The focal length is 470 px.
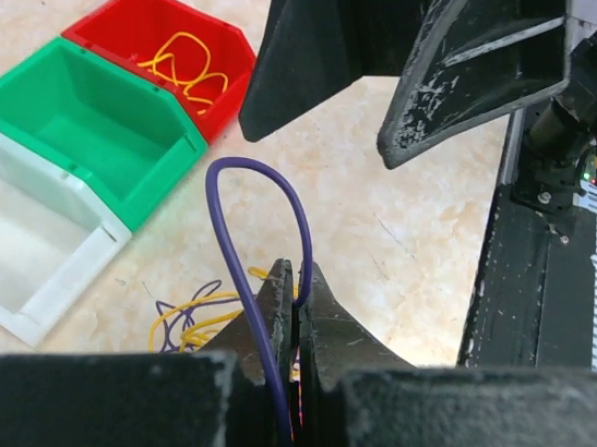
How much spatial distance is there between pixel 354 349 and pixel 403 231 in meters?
0.429

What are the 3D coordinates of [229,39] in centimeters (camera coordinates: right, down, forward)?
(-7.6, -20.3, 51.4)

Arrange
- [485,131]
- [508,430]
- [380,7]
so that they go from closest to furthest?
[508,430], [380,7], [485,131]

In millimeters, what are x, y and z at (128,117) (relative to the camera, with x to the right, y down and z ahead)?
(-180, -113, 494)

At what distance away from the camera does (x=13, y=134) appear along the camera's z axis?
0.398 metres

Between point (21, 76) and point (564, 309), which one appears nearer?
point (21, 76)

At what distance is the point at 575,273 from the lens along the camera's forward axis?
1.622 feet

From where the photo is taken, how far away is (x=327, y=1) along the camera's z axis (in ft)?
0.683

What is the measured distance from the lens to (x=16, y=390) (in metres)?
0.032

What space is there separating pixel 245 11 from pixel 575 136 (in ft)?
1.475

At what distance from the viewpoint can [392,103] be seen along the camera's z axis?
5.51 inches

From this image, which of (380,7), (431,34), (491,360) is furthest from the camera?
(491,360)

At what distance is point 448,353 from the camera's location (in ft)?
1.438

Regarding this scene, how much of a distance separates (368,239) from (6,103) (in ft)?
1.226

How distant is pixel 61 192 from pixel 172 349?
6.53 inches

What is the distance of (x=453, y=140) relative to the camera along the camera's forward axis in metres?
0.574

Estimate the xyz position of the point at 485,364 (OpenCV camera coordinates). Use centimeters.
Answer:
(16.8, 12.7, 42.7)

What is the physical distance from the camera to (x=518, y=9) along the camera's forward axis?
163mm

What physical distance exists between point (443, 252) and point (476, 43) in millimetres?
364

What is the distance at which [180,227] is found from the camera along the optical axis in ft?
1.528

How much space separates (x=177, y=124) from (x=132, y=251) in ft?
0.427

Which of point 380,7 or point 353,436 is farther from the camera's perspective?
point 380,7

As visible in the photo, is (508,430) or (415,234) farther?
(415,234)
